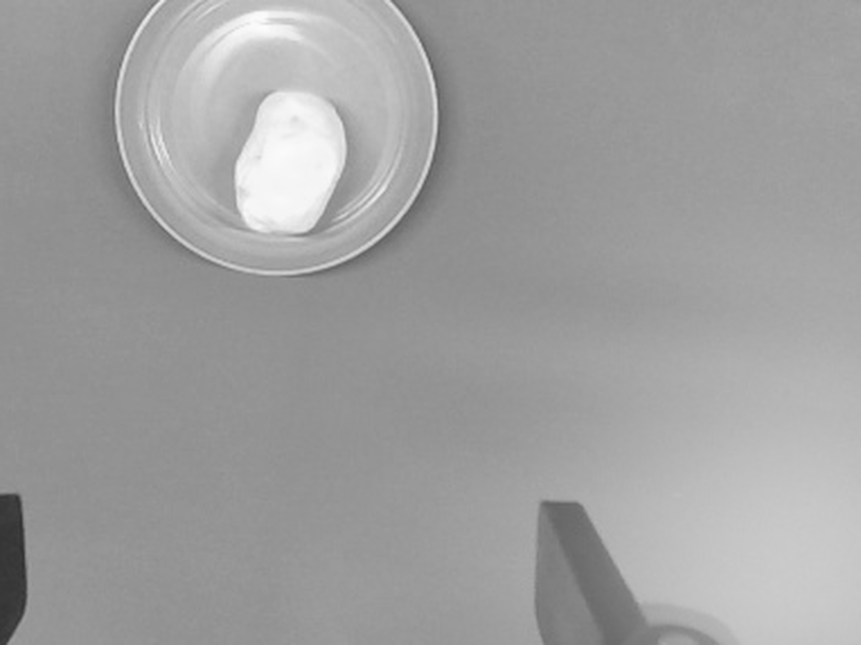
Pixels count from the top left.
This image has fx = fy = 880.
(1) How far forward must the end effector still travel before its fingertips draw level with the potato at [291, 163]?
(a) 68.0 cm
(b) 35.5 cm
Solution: (b)
